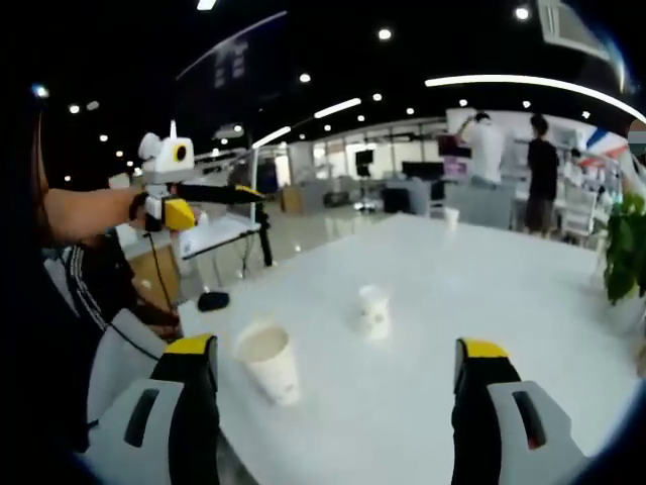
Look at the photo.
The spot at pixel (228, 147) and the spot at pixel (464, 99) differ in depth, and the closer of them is the spot at pixel (464, 99).
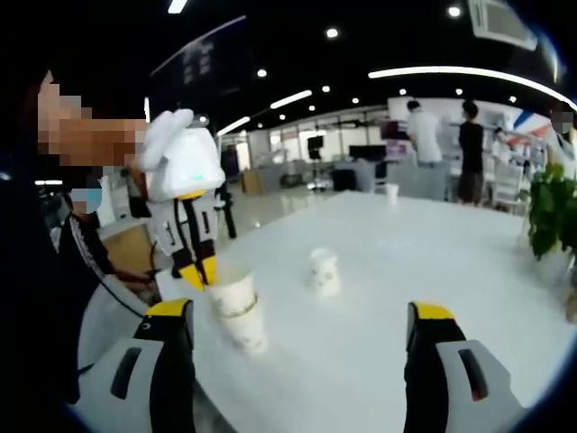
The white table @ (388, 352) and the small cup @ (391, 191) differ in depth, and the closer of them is the white table.
